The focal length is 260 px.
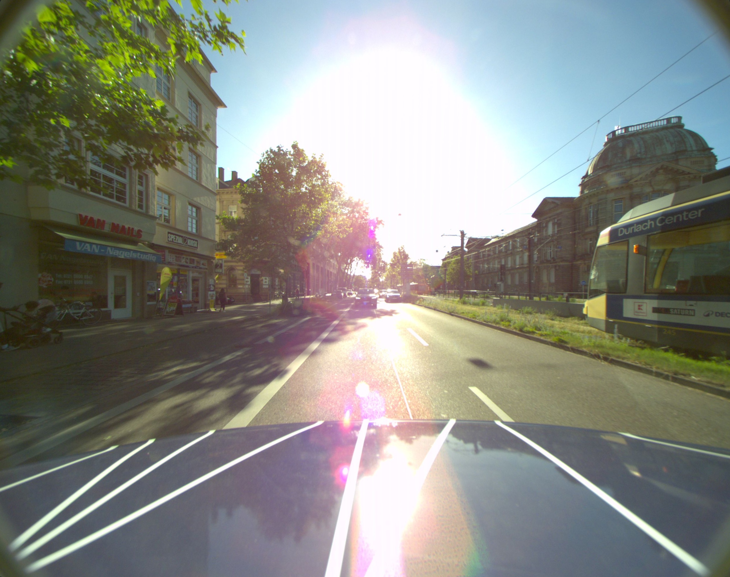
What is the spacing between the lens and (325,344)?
808 cm

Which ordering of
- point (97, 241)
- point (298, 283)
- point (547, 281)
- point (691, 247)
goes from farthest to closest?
1. point (547, 281)
2. point (298, 283)
3. point (97, 241)
4. point (691, 247)

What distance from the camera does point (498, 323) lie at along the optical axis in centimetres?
981

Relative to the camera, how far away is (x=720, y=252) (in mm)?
4248

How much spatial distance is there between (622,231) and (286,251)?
48.3 feet

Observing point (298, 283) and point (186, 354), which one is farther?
point (298, 283)

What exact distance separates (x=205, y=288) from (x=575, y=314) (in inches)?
775

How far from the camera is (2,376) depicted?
16.2ft

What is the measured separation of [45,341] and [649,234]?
1450 cm

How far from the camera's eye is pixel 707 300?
4.37m

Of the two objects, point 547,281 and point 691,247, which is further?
point 547,281

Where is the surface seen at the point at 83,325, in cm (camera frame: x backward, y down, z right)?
(-967, 128, -1068)

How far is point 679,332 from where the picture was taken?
4.76 metres

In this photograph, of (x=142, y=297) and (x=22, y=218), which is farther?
(x=142, y=297)

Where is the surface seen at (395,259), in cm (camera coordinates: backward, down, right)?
(-4492, -559, 511)

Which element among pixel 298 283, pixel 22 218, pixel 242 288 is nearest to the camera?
pixel 22 218

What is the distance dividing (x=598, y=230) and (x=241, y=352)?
34.2 feet

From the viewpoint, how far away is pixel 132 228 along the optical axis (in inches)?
441

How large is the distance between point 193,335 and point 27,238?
19.1 ft

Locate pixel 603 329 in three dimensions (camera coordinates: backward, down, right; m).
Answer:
(-6.39, 0.94, 5.92)

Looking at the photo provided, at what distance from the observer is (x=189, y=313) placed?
1541 centimetres

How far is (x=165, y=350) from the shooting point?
24.0 ft

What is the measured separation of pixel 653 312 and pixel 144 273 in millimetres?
18188
